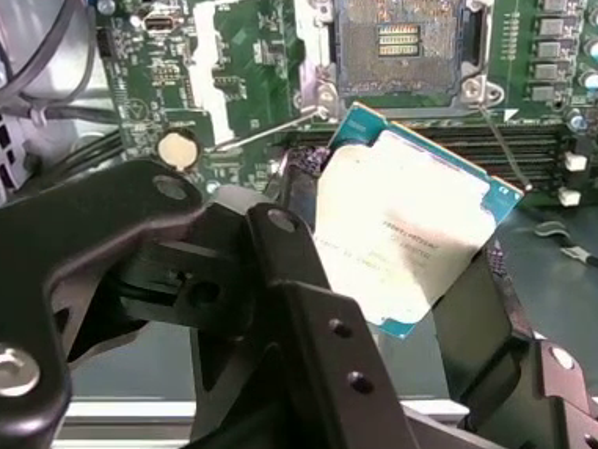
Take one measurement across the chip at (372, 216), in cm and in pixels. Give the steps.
Actual span ≈ 4.0 cm
Endpoints: (317, 185), (465, 268)
Span in pixels = √((465 − 317)² + (268 − 185)²) = 170 px
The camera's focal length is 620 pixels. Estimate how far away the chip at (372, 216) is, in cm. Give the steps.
Depth = focal length × actual span / span in pixels = 620 × 4.0 / 170 = 14.6 cm
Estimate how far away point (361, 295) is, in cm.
15.5
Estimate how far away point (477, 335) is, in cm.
13.6
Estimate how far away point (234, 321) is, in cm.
11.2
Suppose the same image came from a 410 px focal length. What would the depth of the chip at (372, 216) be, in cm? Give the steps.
Depth = focal length × actual span / span in pixels = 410 × 4.0 / 170 = 9.6 cm
